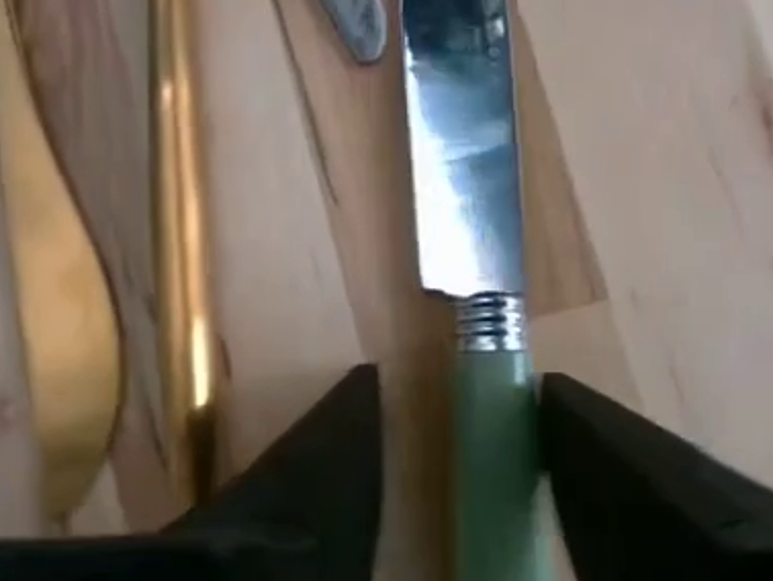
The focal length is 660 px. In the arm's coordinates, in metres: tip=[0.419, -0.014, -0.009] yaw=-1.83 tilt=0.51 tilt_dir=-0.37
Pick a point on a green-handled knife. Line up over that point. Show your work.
Green-handled knife: pixel (465, 262)
Spot straight below the gripper: (479, 394)
Error right in the image ≈ -0.003 m
Error up in the image ≈ 0.020 m
Image right, in the arm's axes = (cos(yaw), sin(yaw)) = (cos(-1.83), sin(-1.83)) = (-0.256, -0.967)
Image up, in the arm's axes = (-sin(yaw), cos(yaw)) = (0.967, -0.256)
Move = error right · image right + error up · image up = -0.003 · (-0.256, -0.967) + 0.020 · (0.967, -0.256) = (0.020, -0.002) m
Target = tip + move = (0.419, -0.014) + (0.020, -0.002) = (0.439, -0.016) m
Length of the move = √(0.020² + (-0.002)²) = 0.02010 m
Lined up before moving (within 0.02 m)? 0.02010 ≥ 0.02, so no
